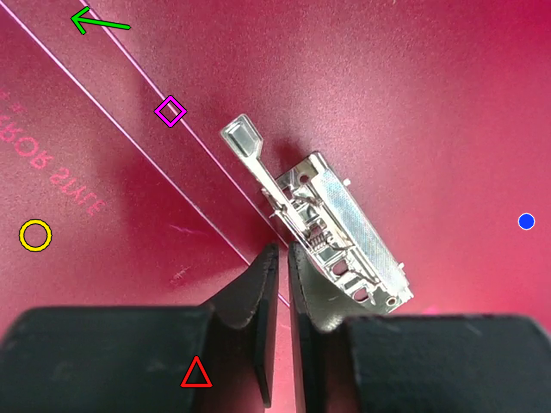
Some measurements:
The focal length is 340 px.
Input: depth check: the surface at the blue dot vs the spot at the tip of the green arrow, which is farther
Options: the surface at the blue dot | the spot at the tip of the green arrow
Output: the surface at the blue dot
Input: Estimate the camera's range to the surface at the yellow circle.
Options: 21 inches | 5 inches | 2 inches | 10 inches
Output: 5 inches
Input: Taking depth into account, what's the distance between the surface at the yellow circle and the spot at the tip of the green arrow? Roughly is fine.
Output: 3 inches
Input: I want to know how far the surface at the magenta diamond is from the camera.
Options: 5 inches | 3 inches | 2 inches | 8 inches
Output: 5 inches
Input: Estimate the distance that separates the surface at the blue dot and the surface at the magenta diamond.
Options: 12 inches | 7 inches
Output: 7 inches
